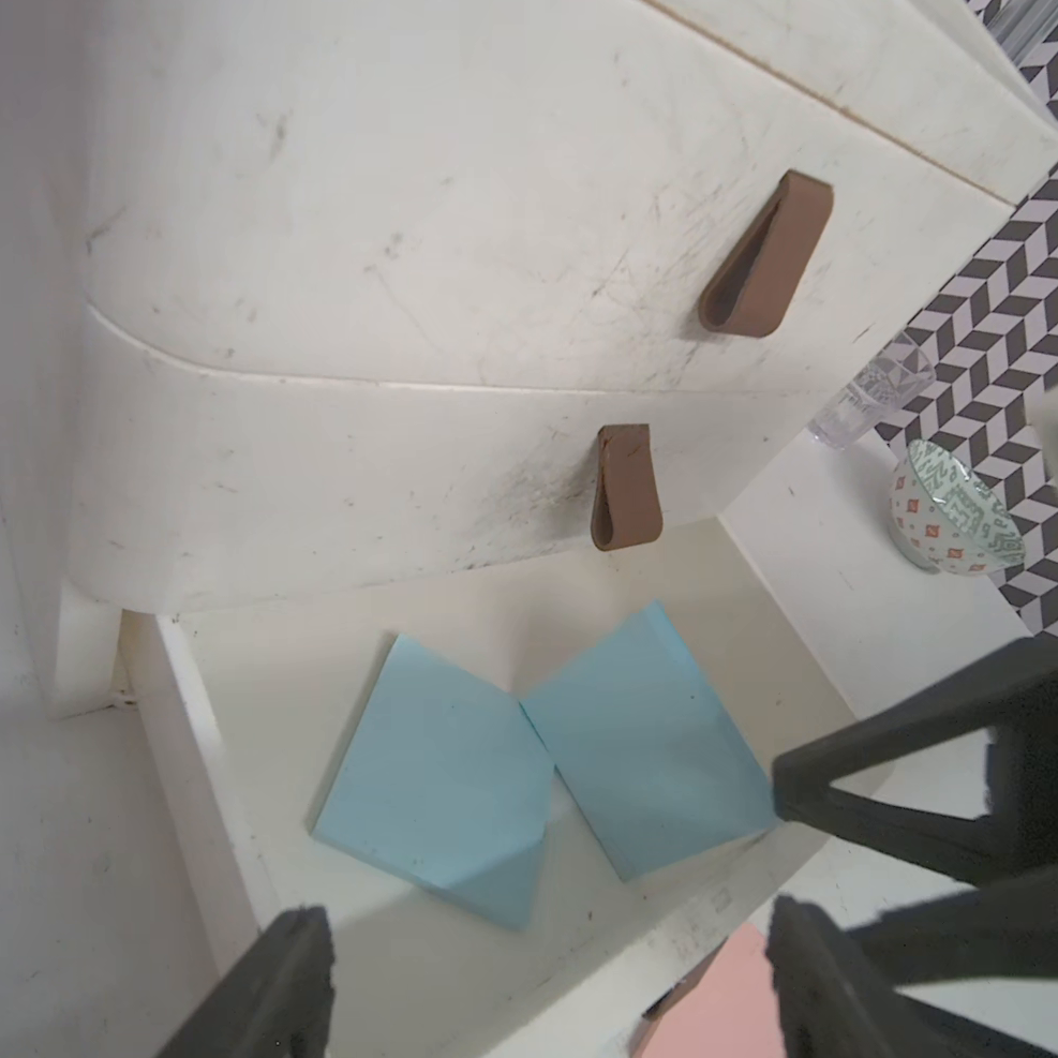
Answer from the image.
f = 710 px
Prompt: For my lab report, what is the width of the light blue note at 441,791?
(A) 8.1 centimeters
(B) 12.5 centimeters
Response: (A)

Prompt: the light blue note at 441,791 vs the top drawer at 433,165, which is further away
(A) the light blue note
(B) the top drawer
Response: (A)

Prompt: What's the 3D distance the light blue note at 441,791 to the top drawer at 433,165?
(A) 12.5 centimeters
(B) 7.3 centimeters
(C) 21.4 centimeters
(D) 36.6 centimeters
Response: (C)

